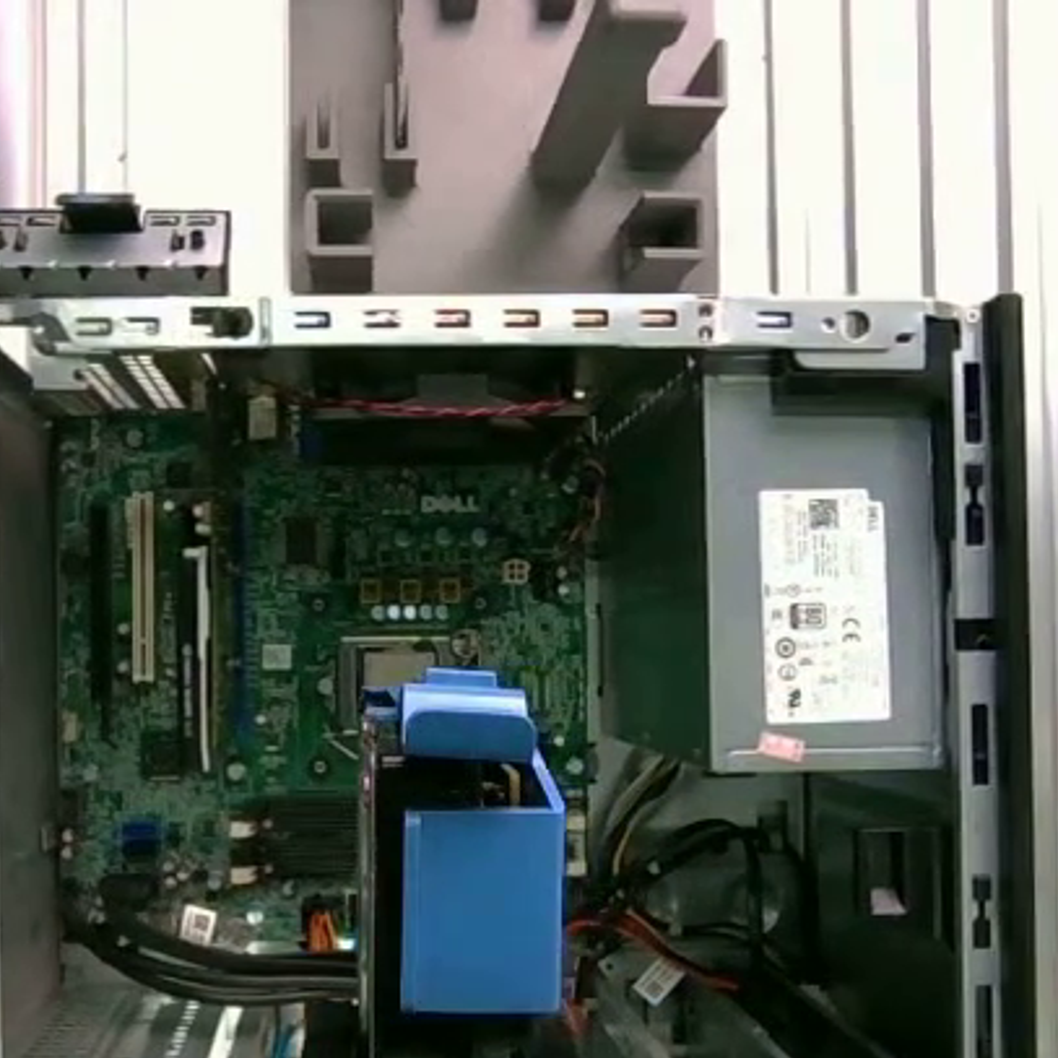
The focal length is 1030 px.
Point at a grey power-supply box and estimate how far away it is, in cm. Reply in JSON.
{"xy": [775, 557], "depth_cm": 34.1}
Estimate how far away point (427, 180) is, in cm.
49.1
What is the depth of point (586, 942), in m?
0.462
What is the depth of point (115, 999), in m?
0.453
